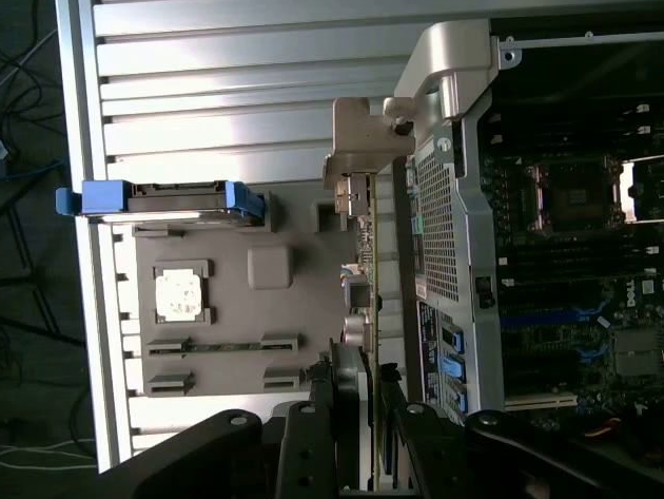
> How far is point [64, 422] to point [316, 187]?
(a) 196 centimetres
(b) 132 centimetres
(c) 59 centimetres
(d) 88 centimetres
b
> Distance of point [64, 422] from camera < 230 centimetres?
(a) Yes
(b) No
a
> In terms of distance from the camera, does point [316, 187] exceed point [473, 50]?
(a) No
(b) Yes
b
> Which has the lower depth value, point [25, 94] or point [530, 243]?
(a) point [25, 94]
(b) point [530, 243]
b
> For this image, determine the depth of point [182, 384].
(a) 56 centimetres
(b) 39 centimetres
b
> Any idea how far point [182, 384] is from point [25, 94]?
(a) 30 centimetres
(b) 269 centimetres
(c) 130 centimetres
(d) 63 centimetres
c
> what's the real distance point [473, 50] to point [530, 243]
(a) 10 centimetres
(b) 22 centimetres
b
